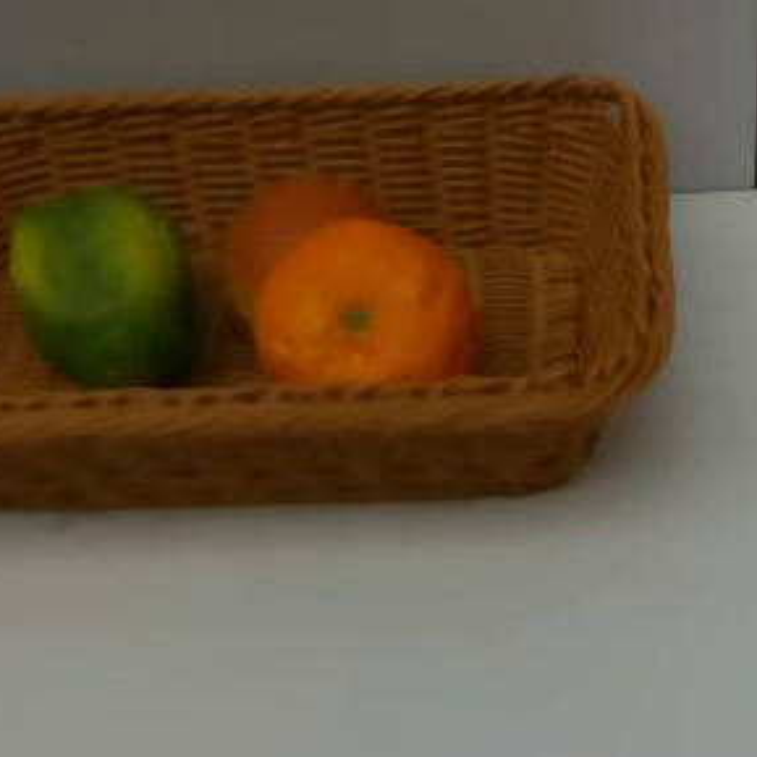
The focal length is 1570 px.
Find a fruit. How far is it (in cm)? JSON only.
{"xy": [100, 276], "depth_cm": 53.9}
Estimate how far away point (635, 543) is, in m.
0.537
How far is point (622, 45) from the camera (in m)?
0.641
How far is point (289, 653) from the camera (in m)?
0.509
